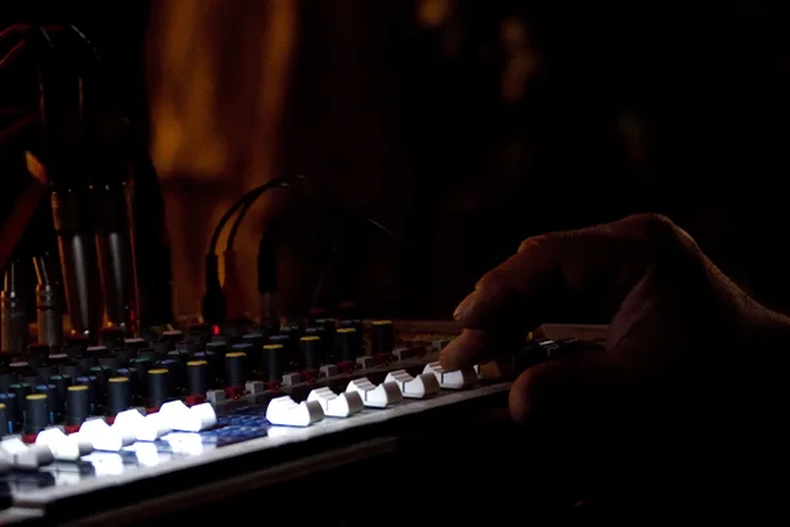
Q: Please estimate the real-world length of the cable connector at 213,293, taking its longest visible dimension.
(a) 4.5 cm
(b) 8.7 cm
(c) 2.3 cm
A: (a)
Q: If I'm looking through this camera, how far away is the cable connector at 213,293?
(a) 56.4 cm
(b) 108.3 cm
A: (b)
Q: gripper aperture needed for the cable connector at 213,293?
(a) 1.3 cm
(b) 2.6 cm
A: (a)
